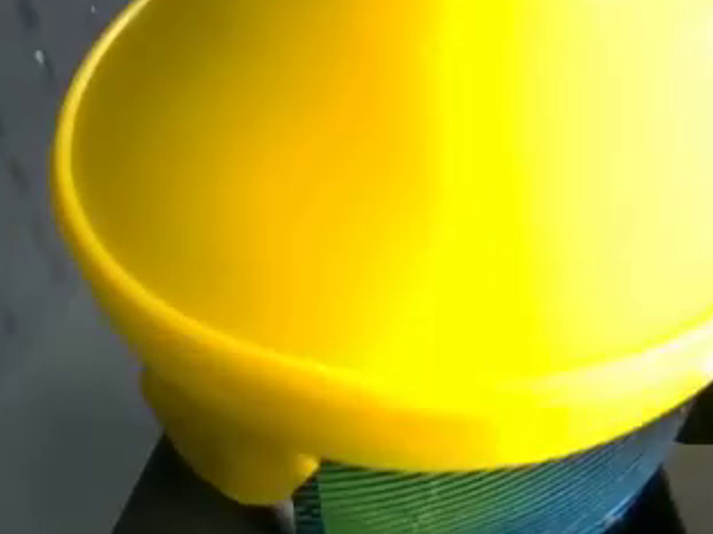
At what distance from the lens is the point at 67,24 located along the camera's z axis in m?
0.271

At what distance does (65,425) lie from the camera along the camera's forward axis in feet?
0.928

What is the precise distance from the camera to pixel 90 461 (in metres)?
0.274

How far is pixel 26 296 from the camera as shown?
300 millimetres

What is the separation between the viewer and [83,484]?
0.270 meters

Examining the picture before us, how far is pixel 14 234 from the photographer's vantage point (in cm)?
28.4

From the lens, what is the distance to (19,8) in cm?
24.6
